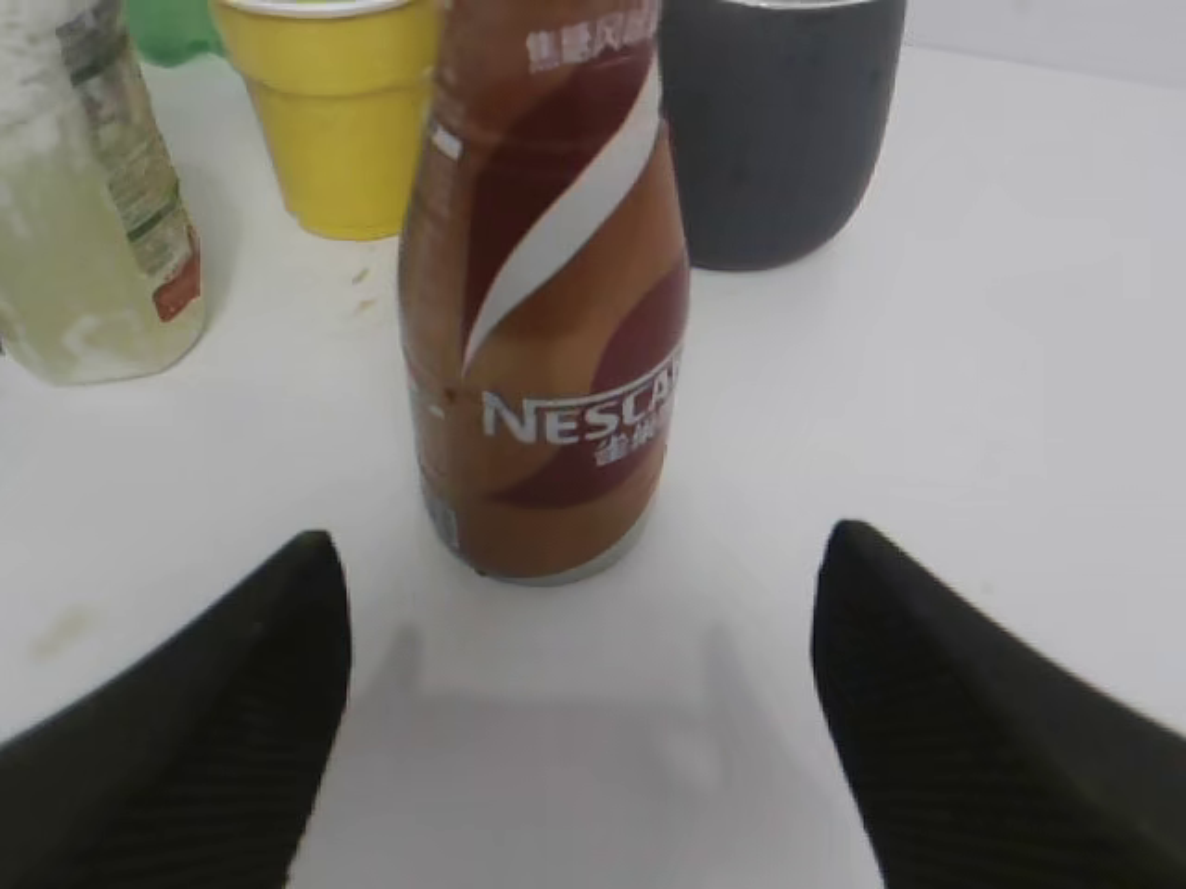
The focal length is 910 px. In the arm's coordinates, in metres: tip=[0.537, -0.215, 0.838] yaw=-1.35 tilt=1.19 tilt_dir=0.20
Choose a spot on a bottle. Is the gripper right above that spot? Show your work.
Bottle: at (547, 334)
Going straight down, the gripper lands at: (563, 809)
Gap right in the image ≈ -0.006 m
Gap up in the image ≈ 0.046 m
Image right, in the arm's axes = (cos(yaw), sin(yaw)) = (cos(-1.35), sin(-1.35)) = (0.219, -0.976)
Image up, in the arm's axes = (-sin(yaw), cos(yaw)) = (0.976, 0.219)
Move = gap right × image right + gap up × image up = -0.006 × (0.219, -0.976) + 0.046 × (0.976, 0.219) = (0.044, 0.016) m
Goal = tip + move = (0.537, -0.215) + (0.044, 0.016) = (0.581, -0.199) m
Distance to move = √(0.044² + 0.016²) = 0.047 m
Lined up (within 0.02 m)? 0.047 ≥ 0.02, so no
